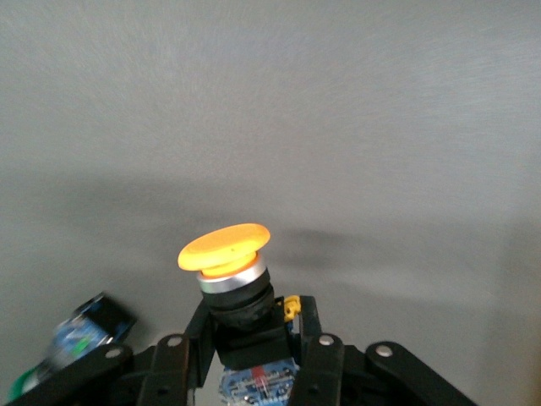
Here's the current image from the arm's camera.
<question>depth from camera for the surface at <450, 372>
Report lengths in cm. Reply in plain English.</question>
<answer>Looking through the camera, the surface at <450, 372> is about 22 centimetres away.</answer>
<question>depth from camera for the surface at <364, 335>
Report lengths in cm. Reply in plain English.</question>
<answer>Looking through the camera, the surface at <364, 335> is about 22 centimetres away.</answer>
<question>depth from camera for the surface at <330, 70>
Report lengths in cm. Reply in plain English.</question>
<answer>Looking through the camera, the surface at <330, 70> is about 19 centimetres away.</answer>
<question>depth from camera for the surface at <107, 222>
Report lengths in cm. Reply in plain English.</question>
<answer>Looking through the camera, the surface at <107, 222> is about 22 centimetres away.</answer>
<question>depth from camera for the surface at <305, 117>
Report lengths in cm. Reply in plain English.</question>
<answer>Looking through the camera, the surface at <305, 117> is about 20 centimetres away.</answer>
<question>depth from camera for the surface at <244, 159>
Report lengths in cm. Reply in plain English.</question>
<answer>Looking through the camera, the surface at <244, 159> is about 20 centimetres away.</answer>
